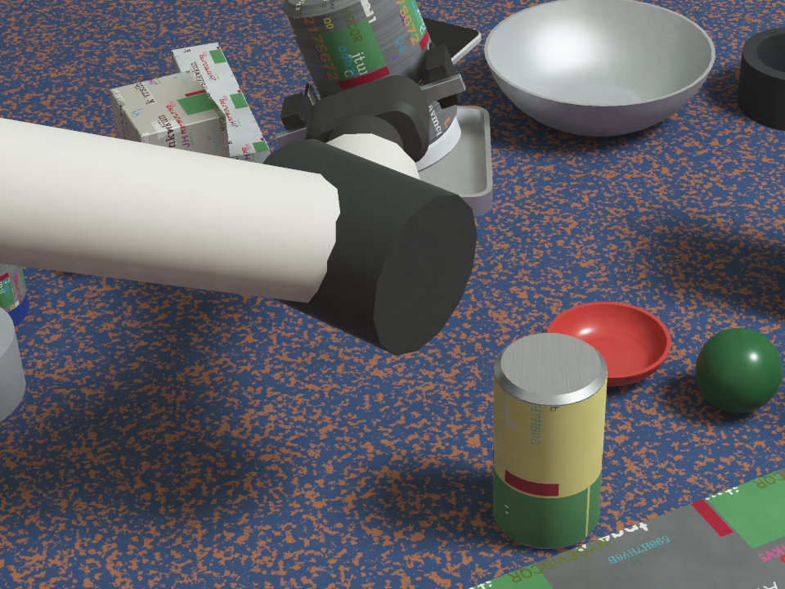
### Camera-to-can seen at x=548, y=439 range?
approx. 37.8 in

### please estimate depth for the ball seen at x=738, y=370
approx. 42.5 in

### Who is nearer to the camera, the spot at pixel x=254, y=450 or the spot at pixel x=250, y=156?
the spot at pixel x=254, y=450

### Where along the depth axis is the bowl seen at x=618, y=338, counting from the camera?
approx. 46.3 in

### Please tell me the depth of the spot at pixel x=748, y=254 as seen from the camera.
approx. 49.8 in

